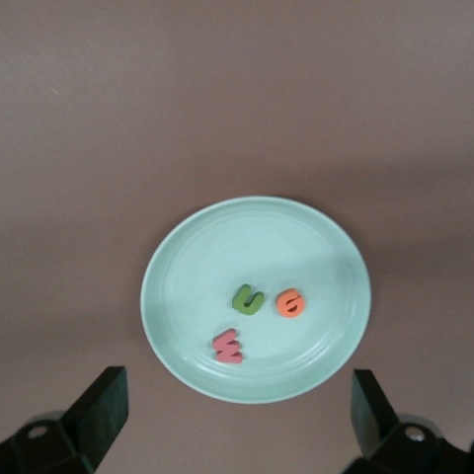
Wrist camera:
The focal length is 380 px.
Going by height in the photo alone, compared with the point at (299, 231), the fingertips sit lower.
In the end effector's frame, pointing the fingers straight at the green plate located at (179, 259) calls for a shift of 6.4 cm to the left and 2.3 cm up.
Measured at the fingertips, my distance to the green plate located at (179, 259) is 18.3 cm.
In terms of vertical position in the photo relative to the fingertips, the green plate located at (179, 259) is further up.
